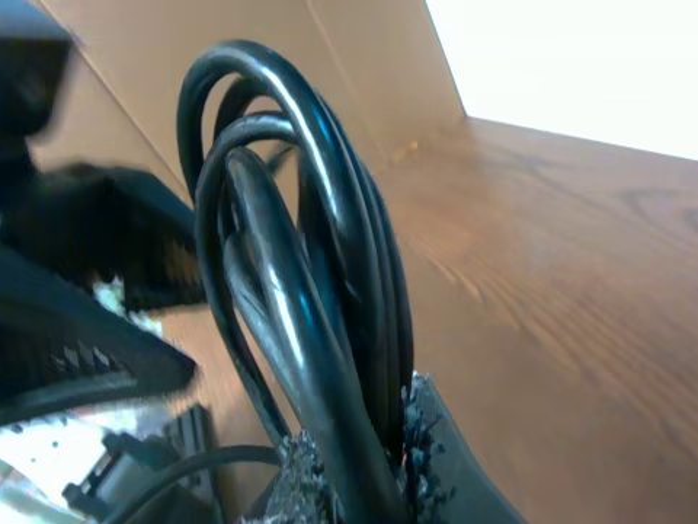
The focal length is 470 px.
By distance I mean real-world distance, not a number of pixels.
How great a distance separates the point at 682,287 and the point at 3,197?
1.846ft

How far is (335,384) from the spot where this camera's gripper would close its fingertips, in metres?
0.037

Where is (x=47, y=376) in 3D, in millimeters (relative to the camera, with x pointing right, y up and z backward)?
(-90, -34, -144)

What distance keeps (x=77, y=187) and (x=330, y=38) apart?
823 millimetres

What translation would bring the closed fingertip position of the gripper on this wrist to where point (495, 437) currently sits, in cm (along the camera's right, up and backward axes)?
(13.8, -13.4, -35.4)

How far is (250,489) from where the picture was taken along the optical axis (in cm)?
54.2

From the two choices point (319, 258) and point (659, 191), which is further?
point (659, 191)

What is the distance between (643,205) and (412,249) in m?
0.326

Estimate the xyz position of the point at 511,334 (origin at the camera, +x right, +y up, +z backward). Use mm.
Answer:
(186, -82, -533)

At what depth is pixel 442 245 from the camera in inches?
28.53

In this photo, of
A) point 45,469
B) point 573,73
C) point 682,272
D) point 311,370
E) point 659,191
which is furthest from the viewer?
point 573,73

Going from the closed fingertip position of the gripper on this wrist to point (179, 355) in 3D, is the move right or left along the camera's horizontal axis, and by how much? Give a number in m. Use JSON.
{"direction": "left", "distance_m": 0.052}

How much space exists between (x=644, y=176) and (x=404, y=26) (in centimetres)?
55.7

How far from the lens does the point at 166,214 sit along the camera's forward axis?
0.199 metres

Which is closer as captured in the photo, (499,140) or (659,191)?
(659,191)

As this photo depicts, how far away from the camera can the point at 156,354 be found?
135mm

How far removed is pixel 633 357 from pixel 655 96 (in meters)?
0.379

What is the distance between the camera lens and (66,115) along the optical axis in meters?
0.805

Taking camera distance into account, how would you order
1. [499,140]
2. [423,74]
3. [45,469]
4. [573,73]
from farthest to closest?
[423,74]
[499,140]
[573,73]
[45,469]

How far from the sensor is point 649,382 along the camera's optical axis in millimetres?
418

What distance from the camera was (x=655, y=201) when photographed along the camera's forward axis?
1.918 ft

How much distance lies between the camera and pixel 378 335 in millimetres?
77

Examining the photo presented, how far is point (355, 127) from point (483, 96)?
27.4 centimetres

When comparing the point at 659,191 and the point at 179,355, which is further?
the point at 659,191

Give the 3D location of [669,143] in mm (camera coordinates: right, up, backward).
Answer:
(443, 164, -629)

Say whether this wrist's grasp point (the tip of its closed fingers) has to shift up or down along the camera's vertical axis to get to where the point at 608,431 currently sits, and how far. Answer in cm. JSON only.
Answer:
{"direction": "down", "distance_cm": 11.4}

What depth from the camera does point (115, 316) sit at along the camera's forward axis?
0.138 meters
